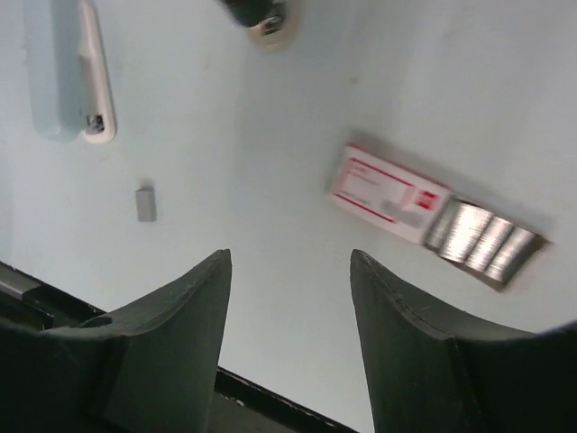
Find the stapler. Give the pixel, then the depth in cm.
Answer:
[68,73], 24.5 cm

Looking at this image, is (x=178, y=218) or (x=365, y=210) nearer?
(x=365, y=210)

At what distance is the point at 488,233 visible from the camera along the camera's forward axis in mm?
204

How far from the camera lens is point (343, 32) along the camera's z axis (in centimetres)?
21.2

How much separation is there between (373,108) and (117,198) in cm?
21.5

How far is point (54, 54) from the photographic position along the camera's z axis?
9.37 inches

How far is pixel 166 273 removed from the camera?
29.1cm

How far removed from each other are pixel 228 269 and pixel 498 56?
18.2cm

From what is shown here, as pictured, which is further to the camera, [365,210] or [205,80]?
[205,80]

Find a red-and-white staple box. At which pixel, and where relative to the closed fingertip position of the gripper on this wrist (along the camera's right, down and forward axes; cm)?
(388, 191), offset (5.9, -3.3, 6.4)

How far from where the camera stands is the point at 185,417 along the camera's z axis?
89 millimetres

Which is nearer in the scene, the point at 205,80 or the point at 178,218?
the point at 205,80

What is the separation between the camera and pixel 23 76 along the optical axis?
11.61 inches

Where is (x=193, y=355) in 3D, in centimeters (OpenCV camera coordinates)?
(-2.7, 3.7, 9.5)

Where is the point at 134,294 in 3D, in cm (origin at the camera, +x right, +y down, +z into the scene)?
(-13.8, 6.6, 30.7)

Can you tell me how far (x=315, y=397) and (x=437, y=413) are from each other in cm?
23.0

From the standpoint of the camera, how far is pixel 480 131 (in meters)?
0.20

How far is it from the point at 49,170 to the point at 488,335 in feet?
1.17

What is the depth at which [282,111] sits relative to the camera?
0.765 ft
